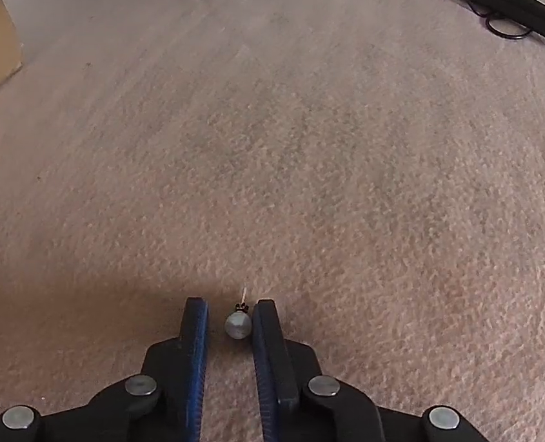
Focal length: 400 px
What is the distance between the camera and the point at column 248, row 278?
Estimated at 13.5 cm.
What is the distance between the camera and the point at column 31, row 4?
Estimated at 27.7 cm.
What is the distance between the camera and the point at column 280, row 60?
Estimated at 20.8 cm.
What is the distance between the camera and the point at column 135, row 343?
Estimated at 12.0 cm.
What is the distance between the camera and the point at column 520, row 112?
Estimated at 19.3 cm.
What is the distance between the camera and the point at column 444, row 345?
Estimated at 12.1 cm.
